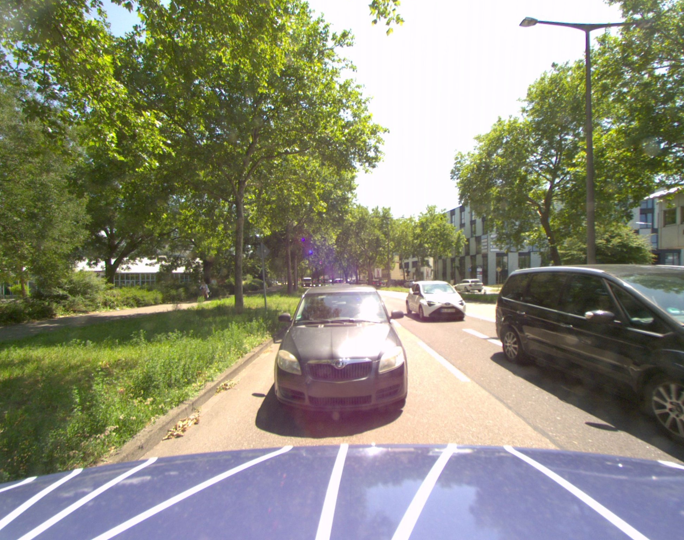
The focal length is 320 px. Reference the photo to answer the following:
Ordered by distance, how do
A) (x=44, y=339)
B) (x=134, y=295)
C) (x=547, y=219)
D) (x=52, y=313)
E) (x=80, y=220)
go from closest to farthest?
1. (x=44, y=339)
2. (x=52, y=313)
3. (x=80, y=220)
4. (x=134, y=295)
5. (x=547, y=219)

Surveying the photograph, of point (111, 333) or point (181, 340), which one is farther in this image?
point (111, 333)

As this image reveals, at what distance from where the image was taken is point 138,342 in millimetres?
7153

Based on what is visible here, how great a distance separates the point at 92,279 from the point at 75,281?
1087 mm

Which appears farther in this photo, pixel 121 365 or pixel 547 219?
pixel 547 219

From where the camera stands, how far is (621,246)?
1332 inches

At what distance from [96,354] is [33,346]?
2.77 meters

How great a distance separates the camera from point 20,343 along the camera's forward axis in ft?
26.5

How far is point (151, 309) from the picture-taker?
18.7 meters

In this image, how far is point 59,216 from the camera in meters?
13.6

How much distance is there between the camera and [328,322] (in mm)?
5421

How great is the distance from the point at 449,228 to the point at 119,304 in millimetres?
50929

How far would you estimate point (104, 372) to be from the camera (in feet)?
18.3

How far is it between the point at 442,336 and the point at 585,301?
17.6 ft

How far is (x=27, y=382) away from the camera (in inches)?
197

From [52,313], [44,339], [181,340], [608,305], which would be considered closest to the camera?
[608,305]

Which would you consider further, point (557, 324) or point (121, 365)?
point (121, 365)

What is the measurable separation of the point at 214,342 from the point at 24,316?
10.9 m

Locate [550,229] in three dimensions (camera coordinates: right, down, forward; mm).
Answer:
(17495, -3361, 26660)

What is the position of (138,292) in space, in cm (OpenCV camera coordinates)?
(-1273, 142, 2013)

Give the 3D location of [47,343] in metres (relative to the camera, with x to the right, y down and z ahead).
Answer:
(-7.07, 1.77, 7.67)

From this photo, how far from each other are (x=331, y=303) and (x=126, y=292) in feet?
63.5

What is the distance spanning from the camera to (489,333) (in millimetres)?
6473
